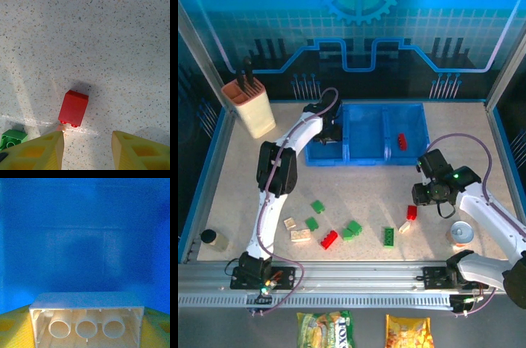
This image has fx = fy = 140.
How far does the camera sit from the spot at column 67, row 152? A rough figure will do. 223 millimetres
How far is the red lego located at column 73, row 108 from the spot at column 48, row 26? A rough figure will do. 124 millimetres
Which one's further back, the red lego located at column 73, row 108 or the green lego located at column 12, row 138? the green lego
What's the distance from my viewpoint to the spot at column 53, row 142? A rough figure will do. 73 millimetres
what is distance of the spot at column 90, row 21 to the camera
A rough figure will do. 201 millimetres
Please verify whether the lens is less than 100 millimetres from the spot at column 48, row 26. no
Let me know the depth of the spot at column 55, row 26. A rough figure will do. 204 millimetres
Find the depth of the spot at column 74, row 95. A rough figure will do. 183 millimetres
